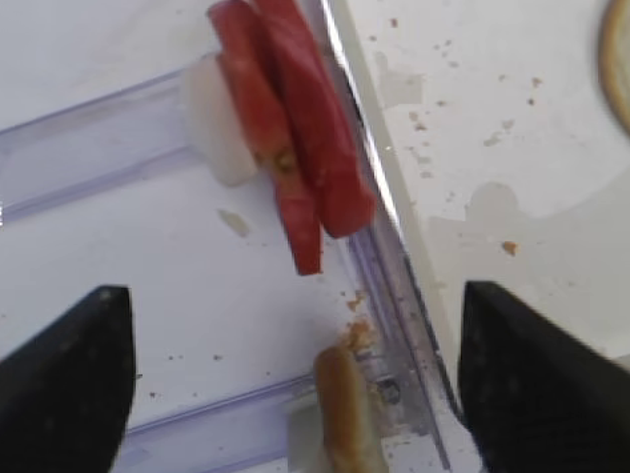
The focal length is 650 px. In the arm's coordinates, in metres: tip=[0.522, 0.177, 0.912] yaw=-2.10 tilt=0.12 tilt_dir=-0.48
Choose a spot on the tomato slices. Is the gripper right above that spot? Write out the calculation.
Tomato slices: at (292, 156)
Spot straight below the gripper: (295, 204)
Offset right in the image ≈ -0.001 m
Offset up in the image ≈ 0.015 m
Image right, in the arm's axes = (cos(yaw), sin(yaw)) = (cos(-2.10), sin(-2.10)) = (-0.505, -0.863)
Image up, in the arm's axes = (-sin(yaw), cos(yaw)) = (0.863, -0.505)
Move = offset right · image right + offset up · image up = -0.001 · (-0.505, -0.863) + 0.015 · (0.863, -0.505) = (0.013, -0.007) m
Goal = tip + move = (0.522, 0.177) + (0.013, -0.007) = (0.535, 0.170) m
Length of the move = √(0.013² + (-0.007)²) = 0.015 m
Lined up (within 0.02 m)? 0.015 < 0.02, so yes
